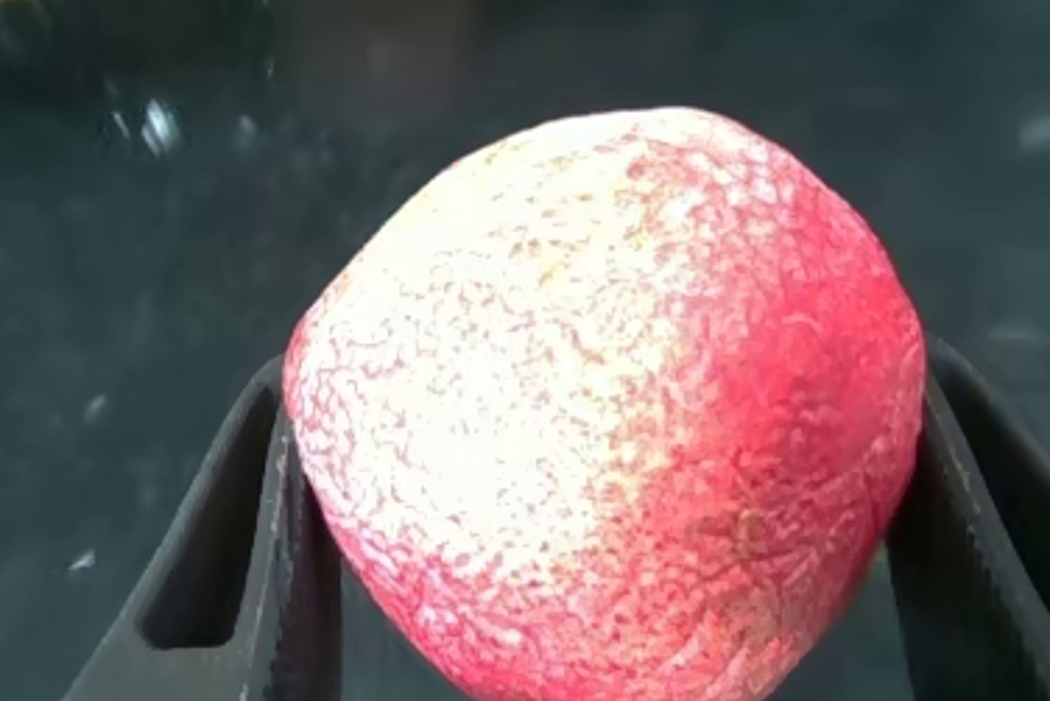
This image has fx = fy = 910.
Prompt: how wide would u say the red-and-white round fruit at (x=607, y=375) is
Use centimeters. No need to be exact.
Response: 6 centimeters.

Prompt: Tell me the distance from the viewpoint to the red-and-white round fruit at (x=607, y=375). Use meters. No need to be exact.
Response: 0.08 meters.

